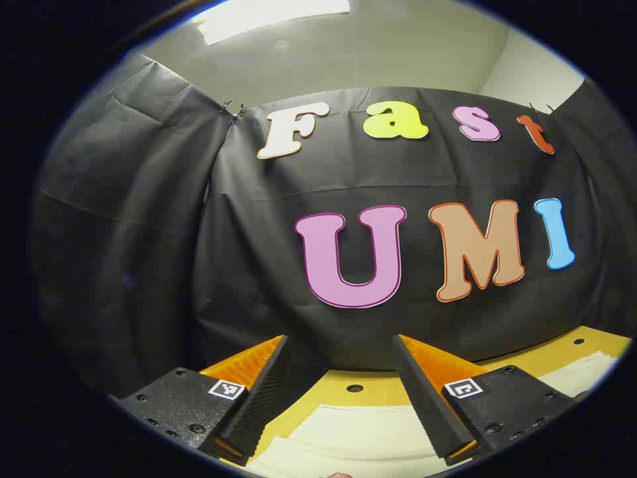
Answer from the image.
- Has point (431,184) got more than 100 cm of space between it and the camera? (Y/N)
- N
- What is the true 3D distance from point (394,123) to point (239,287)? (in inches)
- Just about 34.5 in.
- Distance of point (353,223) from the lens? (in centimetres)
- Around 61.2 cm.
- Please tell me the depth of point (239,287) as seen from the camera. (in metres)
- 0.672 m or so.
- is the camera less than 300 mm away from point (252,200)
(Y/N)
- N
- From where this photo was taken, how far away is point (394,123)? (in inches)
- Point (394,123) sits about 26.1 in away.
